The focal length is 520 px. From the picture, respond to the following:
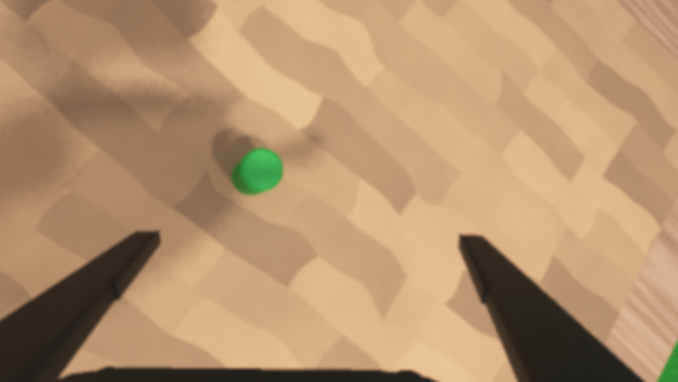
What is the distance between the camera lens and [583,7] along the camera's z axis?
37.3cm

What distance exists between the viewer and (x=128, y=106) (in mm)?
276

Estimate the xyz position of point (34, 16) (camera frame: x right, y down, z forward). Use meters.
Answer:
(-0.156, -0.089, 0.265)

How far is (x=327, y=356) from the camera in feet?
0.986

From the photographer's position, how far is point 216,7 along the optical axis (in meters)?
0.292

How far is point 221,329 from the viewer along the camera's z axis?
0.933 feet

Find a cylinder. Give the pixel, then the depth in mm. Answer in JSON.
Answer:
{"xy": [256, 172], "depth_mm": 253}

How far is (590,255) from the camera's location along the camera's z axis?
359mm

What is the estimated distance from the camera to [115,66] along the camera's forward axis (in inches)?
10.83

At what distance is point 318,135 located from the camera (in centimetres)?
30.6
